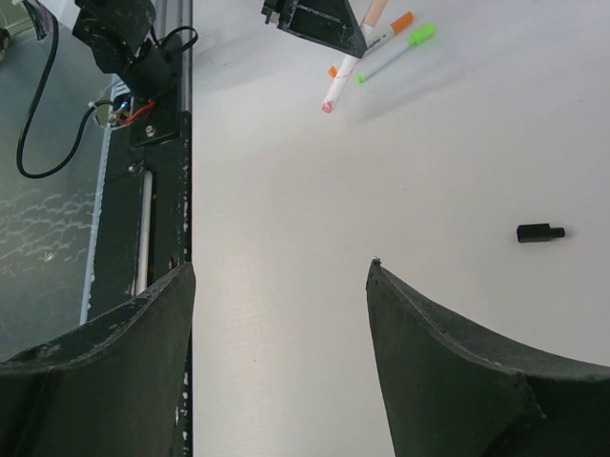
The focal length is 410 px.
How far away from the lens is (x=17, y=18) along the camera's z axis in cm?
75.8

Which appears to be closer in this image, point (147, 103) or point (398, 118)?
point (398, 118)

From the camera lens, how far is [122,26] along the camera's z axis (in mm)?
444

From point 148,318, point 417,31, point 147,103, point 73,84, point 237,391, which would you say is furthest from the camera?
point 73,84

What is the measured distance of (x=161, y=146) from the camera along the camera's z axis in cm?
52.0

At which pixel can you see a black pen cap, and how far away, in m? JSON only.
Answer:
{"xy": [539, 232], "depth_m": 0.347}

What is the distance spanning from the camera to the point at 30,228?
515 mm

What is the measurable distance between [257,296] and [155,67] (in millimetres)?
334

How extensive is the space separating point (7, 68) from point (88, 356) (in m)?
0.870

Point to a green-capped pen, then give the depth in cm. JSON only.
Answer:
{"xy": [393, 55], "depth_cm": 47.9}

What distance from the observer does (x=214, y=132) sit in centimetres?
50.9

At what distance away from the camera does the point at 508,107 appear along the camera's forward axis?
1.368 feet

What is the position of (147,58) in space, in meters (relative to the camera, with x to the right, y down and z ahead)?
(-0.198, -0.213, 0.503)

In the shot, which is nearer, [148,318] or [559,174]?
[148,318]

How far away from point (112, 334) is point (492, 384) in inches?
2.81

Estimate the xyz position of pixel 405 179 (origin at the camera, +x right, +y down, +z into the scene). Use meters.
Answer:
(0.099, -0.048, 0.411)

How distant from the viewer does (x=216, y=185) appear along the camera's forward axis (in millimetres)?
471

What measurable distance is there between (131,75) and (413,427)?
53.2 centimetres

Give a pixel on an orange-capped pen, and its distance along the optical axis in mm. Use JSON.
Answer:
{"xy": [397, 22], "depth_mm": 499}

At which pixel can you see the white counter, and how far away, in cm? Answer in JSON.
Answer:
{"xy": [450, 143], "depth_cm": 41.6}

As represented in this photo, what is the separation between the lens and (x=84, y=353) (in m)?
0.073
